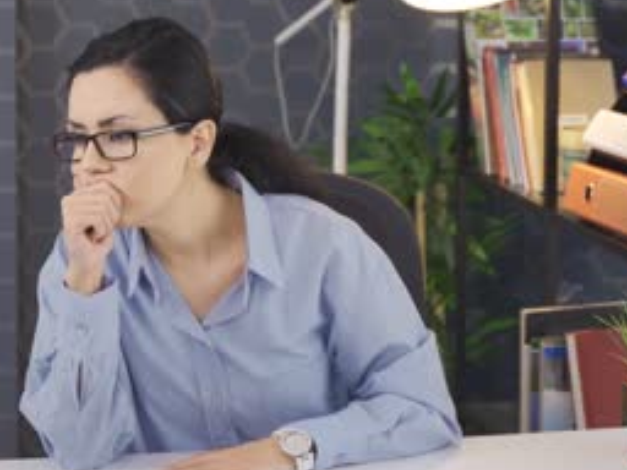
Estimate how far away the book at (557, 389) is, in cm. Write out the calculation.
Opposite edges: (553, 337), (556, 430)
Real size ≈ 16.0 cm
Size in the image = sqrt((556 - 553)^2 + (430 - 337)^2) = 93 px
Focal length ≈ 1850 px
Depth = focal length * real size / size in the image = 1850 * 16.0 / 93 = 318.3 cm
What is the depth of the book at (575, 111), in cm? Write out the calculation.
Opposite edges: (537, 56), (537, 199)
Real size ≈ 26.4 cm
Size in the image = 199 - 56 = 143 px
Depth = focal length * real size / size in the image = 1850 * 26.4 / 143 = 341.5 cm
